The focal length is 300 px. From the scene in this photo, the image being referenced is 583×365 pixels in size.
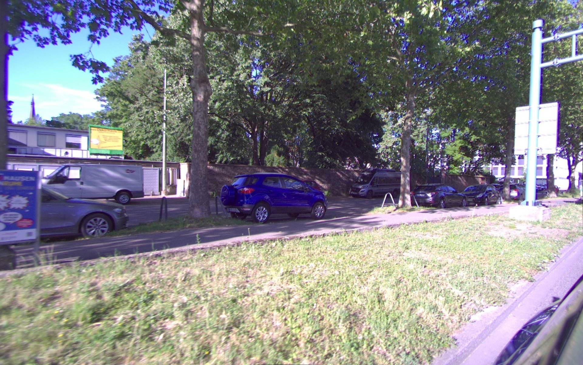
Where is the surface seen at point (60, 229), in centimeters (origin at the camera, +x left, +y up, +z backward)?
(499, -106, -663)

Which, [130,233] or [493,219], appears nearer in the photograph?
[130,233]

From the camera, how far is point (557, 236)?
25.3ft

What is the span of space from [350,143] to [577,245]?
24486 millimetres

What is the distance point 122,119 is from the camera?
114ft

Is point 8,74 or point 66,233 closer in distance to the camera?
point 8,74

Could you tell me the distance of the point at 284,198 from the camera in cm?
1035

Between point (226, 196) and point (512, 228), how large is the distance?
334 inches

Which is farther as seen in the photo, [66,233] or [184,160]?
[184,160]

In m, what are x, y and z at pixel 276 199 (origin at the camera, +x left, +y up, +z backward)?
(0.38, -0.67, -10.16)

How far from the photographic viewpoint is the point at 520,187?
23817 mm

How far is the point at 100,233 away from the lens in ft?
22.5

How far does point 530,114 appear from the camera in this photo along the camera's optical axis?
12233 millimetres

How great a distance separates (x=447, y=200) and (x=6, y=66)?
721 inches

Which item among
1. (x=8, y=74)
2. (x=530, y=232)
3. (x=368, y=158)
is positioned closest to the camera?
(x=8, y=74)

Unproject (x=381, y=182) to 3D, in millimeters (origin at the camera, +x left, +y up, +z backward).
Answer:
(-8594, -340, -27647)

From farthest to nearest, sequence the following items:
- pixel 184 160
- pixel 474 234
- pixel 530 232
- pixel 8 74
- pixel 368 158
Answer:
pixel 368 158, pixel 184 160, pixel 530 232, pixel 474 234, pixel 8 74

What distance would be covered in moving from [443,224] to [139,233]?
26.0 feet

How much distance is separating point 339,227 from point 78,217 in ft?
20.6

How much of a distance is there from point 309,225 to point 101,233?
5.13 meters

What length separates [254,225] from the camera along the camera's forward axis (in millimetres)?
8224

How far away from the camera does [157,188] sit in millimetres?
20579

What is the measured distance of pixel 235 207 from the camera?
996 cm
